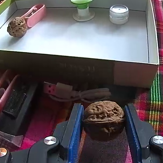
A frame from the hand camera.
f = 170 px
Q: Exceeds 1.5 cm in width: the small white jar at pixel (118,14)?
A) Yes B) No
A: A
Q: Using depth, how far is the pink clip at pixel (36,15) from the open shallow cardboard box at pixel (153,26)?
A) 17.2 cm B) 31.9 cm
A: A
Q: Where along the depth axis is the pink clip at pixel (36,15), counting from the camera?
A) 11.8 cm B) 23.3 cm
A: B
